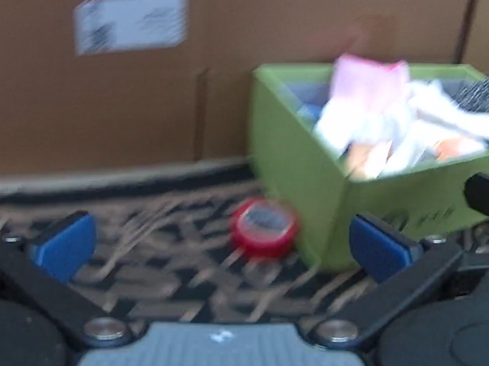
Quick one: is the red tape roll under 100 mm wide?
Yes.
How far away from the viewer does the red tape roll sit? (Unit: millimetres) Roughly is fine. Number only.
308
distance the steel wool scourer near (482, 93) and the green box near (423, 199)
(Unit: millimetres) Roughly is fine. Number only.
233
Where along the depth axis is the white label, counting from the camera? (Unit: millimetres) Roughly is fine. Number only.
323
